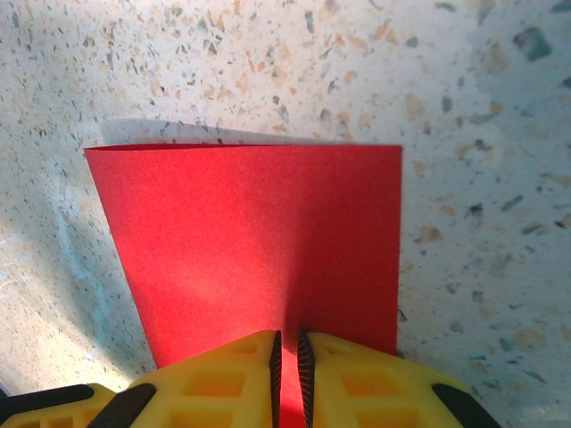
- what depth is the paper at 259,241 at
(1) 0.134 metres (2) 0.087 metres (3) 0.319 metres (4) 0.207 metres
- (2) 0.087 metres
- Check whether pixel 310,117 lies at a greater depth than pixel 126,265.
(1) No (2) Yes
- (1) No
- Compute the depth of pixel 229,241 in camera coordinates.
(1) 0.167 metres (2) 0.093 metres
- (2) 0.093 metres
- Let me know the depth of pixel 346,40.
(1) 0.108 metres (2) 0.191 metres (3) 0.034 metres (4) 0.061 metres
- (4) 0.061 metres
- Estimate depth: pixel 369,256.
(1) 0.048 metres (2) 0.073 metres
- (2) 0.073 metres
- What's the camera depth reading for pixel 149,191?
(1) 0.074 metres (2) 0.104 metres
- (2) 0.104 metres
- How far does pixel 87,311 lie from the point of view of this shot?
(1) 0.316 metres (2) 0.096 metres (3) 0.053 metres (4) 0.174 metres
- (4) 0.174 metres
